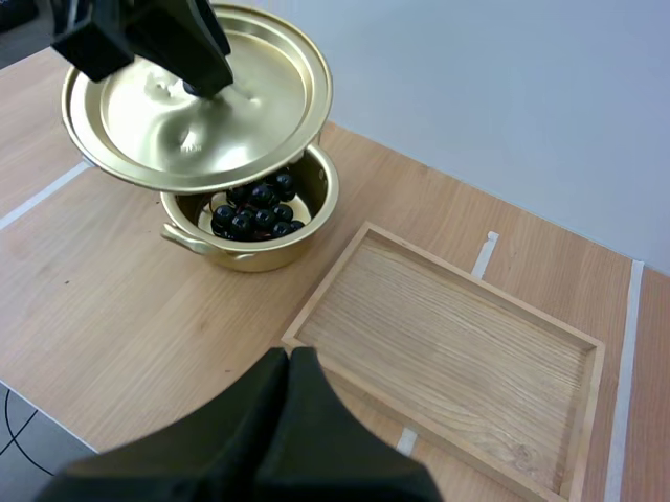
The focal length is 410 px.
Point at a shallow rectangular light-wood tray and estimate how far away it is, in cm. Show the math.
Position in the image: (494, 381)
Opposite edges: (323, 281), (590, 436)
Apparent span = √((590 − 323)² + (436 − 281)²) = 309 px
Physical span ≈ 25.8 cm
Distance = focal length × physical span / apparent span = 410 × 25.8 / 309 = 34.2 cm
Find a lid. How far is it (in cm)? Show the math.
Position in the image: (157, 136)
Opposite edges: (87, 157), (320, 54)
Apparent span = √((320 − 87)² + (157 − 54)²) = 255 px
Physical span ≈ 16.5 cm
Distance = focal length × physical span / apparent span = 410 × 16.5 / 255 = 26.5 cm
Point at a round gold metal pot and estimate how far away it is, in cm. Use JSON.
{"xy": [315, 175], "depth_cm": 41.8}
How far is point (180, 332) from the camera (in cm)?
36.3
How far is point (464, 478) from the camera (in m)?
0.320
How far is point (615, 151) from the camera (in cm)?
39.3
